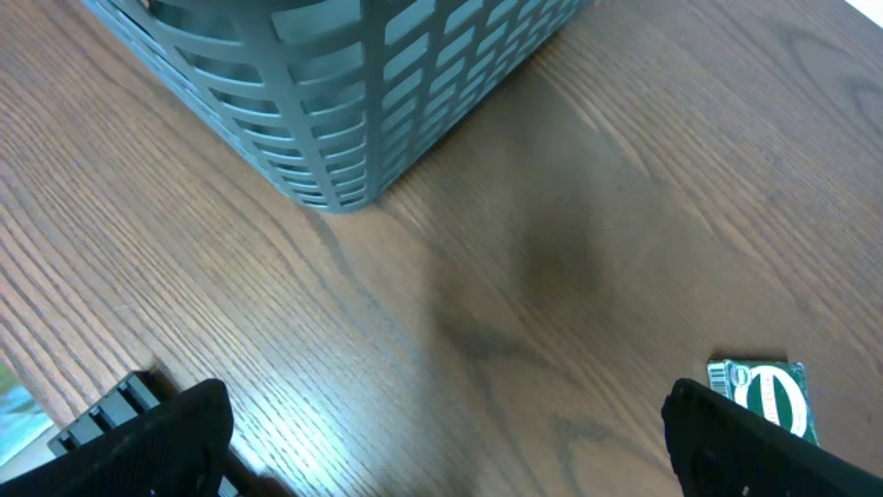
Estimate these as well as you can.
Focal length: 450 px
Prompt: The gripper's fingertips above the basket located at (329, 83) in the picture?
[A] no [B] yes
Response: A

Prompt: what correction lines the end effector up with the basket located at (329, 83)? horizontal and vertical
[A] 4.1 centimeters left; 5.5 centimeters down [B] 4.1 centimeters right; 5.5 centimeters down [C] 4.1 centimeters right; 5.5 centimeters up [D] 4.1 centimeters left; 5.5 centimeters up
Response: D

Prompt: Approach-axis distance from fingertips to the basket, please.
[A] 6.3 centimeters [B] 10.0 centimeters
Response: B

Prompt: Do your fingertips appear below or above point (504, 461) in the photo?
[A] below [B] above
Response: B

